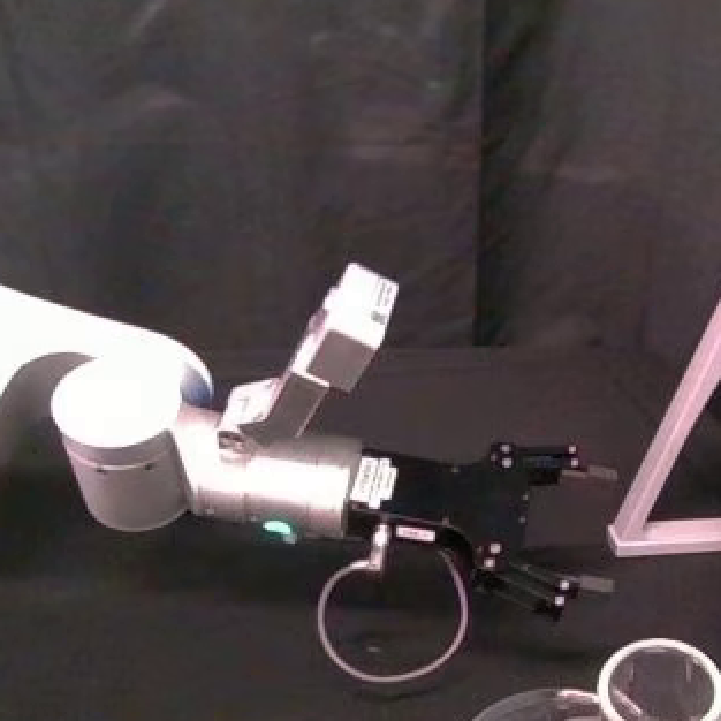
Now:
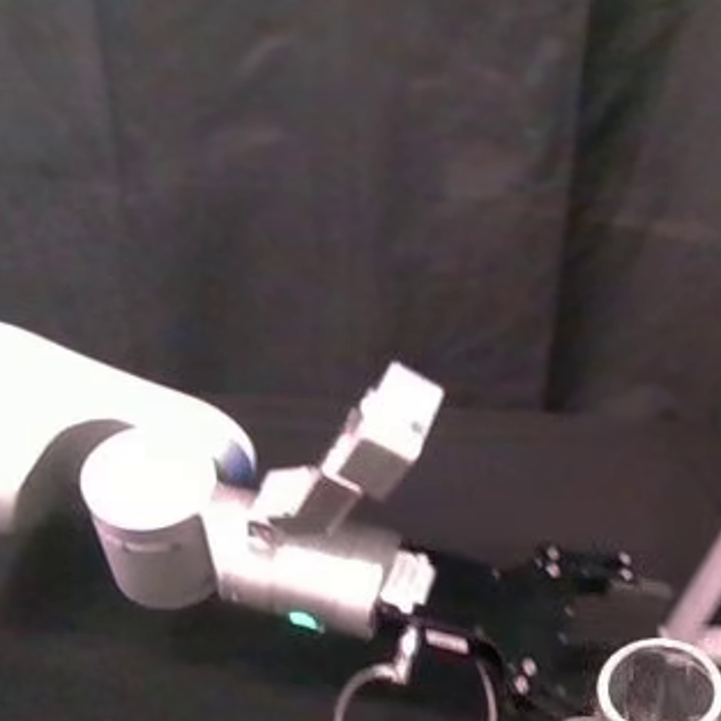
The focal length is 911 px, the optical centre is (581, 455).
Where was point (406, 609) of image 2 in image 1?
[375, 505]
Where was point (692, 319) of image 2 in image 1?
[609, 246]
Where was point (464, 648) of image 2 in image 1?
[432, 538]
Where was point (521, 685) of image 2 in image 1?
[489, 564]
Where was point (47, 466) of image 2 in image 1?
[11, 402]
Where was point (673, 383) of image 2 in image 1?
[596, 311]
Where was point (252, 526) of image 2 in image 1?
[222, 437]
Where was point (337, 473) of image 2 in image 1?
[306, 370]
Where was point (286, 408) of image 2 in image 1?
[223, 359]
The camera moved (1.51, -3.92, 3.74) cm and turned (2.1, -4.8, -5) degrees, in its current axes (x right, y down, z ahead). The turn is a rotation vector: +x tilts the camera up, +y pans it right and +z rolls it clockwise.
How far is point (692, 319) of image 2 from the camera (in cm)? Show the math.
Match in image 1: (609, 246)
Lens distortion: small
Without the rotation = (609, 246) rotated by (-2.1, 4.8, 5) degrees = (702, 286)
Disparity in y = 286 − 319 = -33 px
Pixels from centre = 286 − 455 = -169 px
Depth = (focal length × move down − pixels from centre × move ahead) ÷ disparity = (911 × (-3.92) − (-169) × 3.74) ÷ (-33) = (-3571.12 − (-632.06)) ÷ (-33) = -2939.06 ÷ (-33) = 89.1 cm
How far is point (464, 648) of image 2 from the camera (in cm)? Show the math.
Match in image 1: (432, 538)
Lens distortion: small
Without the rotation = (432, 538) rotated by (-2.1, 4.8, 5) degrees = (501, 561)
Disparity in y = 561 − 648 = -87 px
Pixels from centre = 561 − 455 = 106 px
Depth = (focal length × move down − pixels from centre × move ahead) ÷ disparity = (911 × (-3.92) − 106 × 3.74) ÷ (-87) = (-3571.12 − 396.44) ÷ (-87) = -3967.56 ÷ (-87) = 45.6 cm
